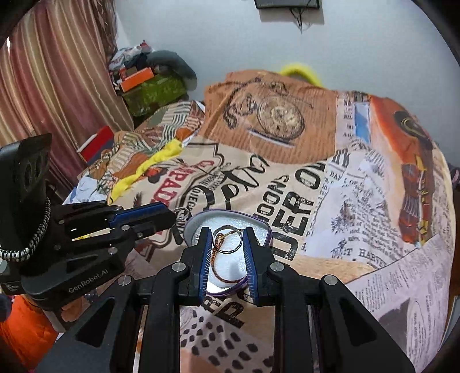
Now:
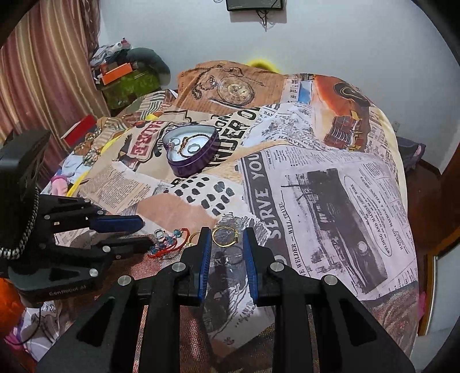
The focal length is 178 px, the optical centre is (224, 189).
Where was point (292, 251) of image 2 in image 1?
out of view
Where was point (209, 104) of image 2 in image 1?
[247, 137]
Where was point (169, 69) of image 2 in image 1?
[195, 74]
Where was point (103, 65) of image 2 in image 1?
[122, 69]
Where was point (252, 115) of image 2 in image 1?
[315, 180]
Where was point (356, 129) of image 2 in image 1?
[422, 187]
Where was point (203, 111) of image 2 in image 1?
[240, 147]
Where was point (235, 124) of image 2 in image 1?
[292, 200]
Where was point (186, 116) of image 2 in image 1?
[217, 152]
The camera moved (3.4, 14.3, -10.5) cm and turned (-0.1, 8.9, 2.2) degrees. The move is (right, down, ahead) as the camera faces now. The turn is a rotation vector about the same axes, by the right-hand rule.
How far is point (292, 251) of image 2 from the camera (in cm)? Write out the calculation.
Match in image 1: out of view, so can't triangulate
Depth ~ 15.0 cm
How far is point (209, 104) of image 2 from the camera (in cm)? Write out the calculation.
Match in image 1: (247, 137)
Lens distortion: too large to triangulate
Depth ~ 50.8 cm
